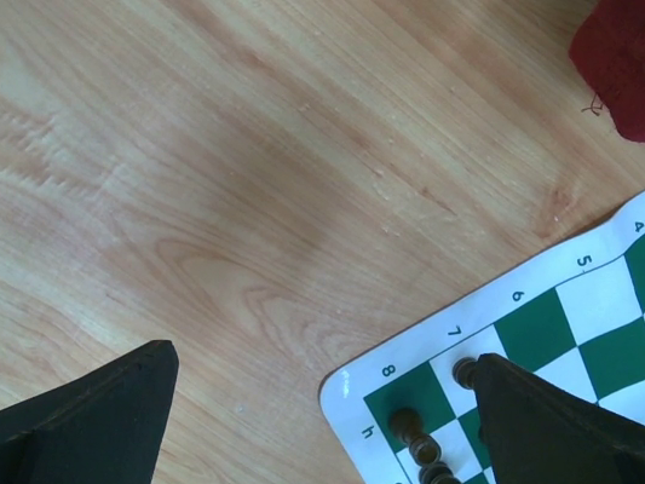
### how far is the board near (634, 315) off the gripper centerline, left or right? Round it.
Right by 0.16 m

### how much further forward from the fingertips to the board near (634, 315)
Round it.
0.09 m

